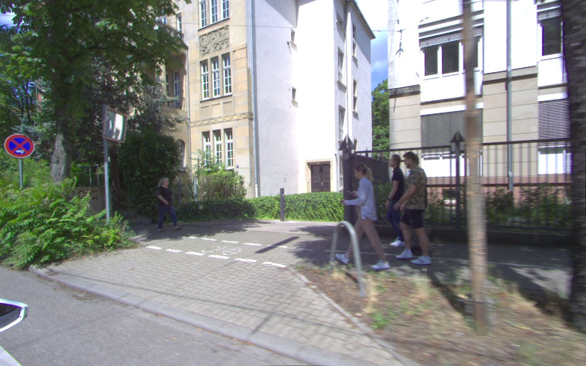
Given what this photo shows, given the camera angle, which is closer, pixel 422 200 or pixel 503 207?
pixel 422 200

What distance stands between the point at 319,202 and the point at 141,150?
327 inches

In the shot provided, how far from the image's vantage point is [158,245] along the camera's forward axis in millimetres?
7330

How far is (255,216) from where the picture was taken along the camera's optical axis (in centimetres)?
1297

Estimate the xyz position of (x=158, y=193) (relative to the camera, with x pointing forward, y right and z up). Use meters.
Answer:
(9.11, -4.11, -0.14)

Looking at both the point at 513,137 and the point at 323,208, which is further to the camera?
the point at 323,208

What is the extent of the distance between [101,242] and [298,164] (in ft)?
50.3

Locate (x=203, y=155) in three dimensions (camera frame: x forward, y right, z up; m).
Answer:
(17.85, -5.36, 1.92)

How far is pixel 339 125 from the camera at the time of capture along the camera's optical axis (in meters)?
21.1

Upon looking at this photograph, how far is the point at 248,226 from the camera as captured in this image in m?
10.1

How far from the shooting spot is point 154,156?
10.4 meters

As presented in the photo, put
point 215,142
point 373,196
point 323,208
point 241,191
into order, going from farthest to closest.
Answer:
point 215,142 > point 241,191 > point 323,208 > point 373,196

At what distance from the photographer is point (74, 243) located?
6.68 m

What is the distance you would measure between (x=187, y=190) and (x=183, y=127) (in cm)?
366

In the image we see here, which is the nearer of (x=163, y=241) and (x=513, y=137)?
(x=163, y=241)

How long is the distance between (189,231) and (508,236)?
26.7 feet

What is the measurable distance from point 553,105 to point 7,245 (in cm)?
1611

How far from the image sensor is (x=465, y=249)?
589 cm

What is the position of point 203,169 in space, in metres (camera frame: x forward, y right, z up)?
(16.27, -4.89, 1.00)

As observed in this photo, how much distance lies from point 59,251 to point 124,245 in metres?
1.21

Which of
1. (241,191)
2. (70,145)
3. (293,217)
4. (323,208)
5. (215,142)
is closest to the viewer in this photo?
(70,145)

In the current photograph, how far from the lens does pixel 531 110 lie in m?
10.4

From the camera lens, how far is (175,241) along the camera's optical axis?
302 inches
